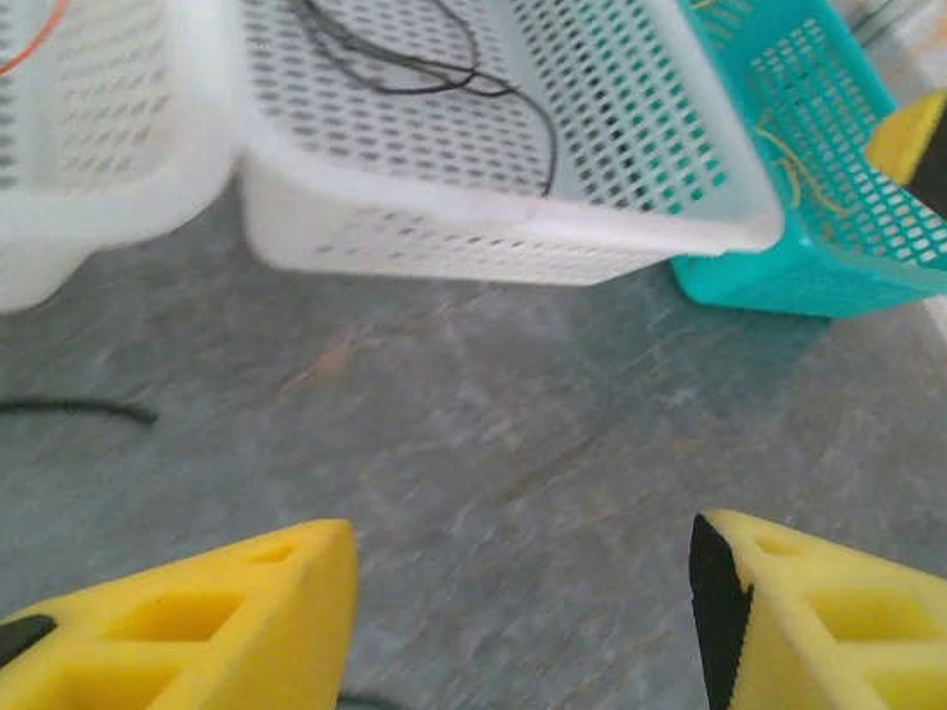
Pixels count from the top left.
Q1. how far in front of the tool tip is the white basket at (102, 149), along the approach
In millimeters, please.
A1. 142 millimeters

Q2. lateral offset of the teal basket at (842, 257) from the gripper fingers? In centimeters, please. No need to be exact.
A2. Right: 16 centimeters

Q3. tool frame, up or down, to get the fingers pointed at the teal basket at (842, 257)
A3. Down

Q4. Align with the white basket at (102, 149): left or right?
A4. Left

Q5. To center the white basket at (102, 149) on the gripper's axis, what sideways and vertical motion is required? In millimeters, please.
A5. Left: 134 millimeters, then up: 22 millimeters

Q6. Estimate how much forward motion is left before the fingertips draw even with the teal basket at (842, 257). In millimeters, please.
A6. 253 millimeters

